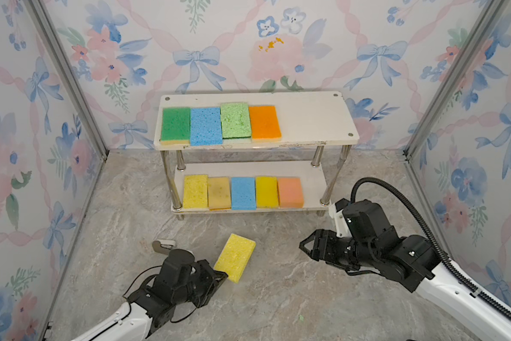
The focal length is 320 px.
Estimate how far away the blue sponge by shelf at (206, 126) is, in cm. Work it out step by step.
Actual size ≈ 7.7 cm
Endpoints: (190, 126), (222, 125)
Apparent size = √((222 - 190)² + (126 - 125)²) = 32 px
Depth = focal length · actual size / apparent size = 320 · 7.7 / 32 = 77.0 cm
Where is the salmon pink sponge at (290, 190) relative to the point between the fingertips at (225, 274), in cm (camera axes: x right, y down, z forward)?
19.9, -22.1, 16.3
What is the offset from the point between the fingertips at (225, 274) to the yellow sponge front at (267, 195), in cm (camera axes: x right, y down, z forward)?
12.4, -20.7, 15.2
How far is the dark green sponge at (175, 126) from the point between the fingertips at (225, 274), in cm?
40.3
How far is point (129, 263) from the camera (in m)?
0.947
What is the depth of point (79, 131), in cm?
110.6
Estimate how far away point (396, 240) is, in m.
0.574
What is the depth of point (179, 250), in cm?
70.0
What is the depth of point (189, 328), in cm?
83.2
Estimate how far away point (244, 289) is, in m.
0.899
